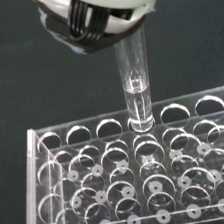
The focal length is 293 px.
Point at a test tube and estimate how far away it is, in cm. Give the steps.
Location: (135, 84)
Edge pixels: (121, 79), (148, 76)
Apparent size = sqrt((148 - 121)^2 + (79 - 76)^2) = 27 px
Physical size: about 1.6 cm
Distance = focal length * physical size / apparent size = 293 * 1.6 / 27 = 17.4 cm
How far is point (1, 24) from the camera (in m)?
0.46
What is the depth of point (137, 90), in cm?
17.8
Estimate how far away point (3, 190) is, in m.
0.30
